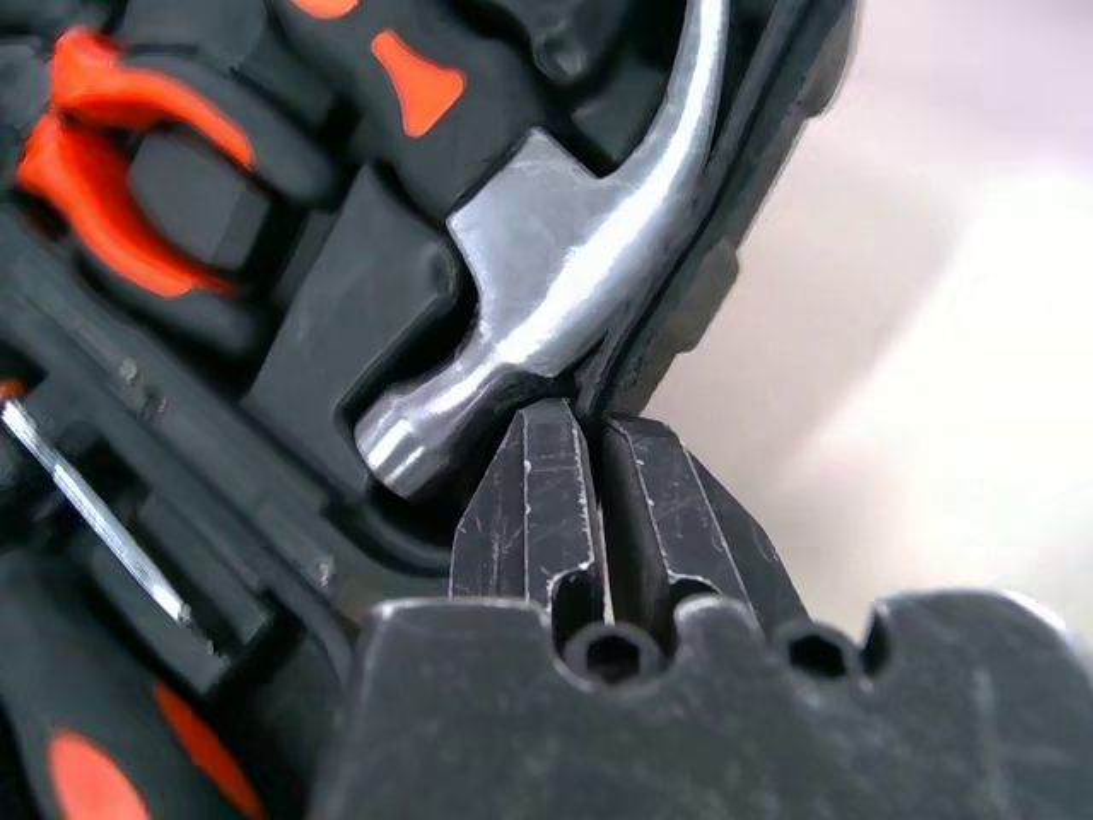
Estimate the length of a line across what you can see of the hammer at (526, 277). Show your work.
Real span ~ 8.2 cm
Endpoints: (359, 452), (718, 77)
Apparent span = sqrt((718 - 359)**2 + (452 - 77)**2) = 519 px
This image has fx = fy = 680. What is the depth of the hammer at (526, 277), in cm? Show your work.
Distance from the camera = focal length * real span / apparent span = 680 * 8.2 / 519 = 10.7 cm
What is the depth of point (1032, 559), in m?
0.14
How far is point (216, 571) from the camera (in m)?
0.14
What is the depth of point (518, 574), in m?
0.06
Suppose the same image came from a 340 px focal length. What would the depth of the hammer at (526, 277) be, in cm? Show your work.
Distance from the camera = focal length * real span / apparent span = 340 * 8.2 / 519 = 5.4 cm
